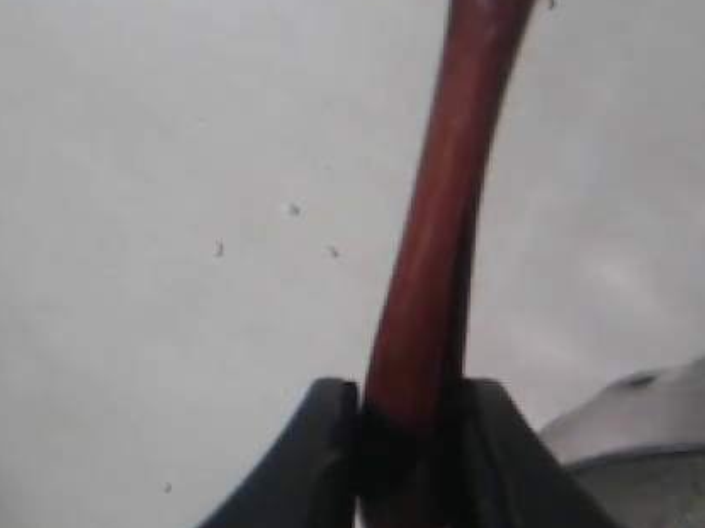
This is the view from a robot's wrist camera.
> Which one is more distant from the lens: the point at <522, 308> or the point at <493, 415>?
point at <522, 308>
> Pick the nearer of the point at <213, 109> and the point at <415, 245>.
point at <415, 245>
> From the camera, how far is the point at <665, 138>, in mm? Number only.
163
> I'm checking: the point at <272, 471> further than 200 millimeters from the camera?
no
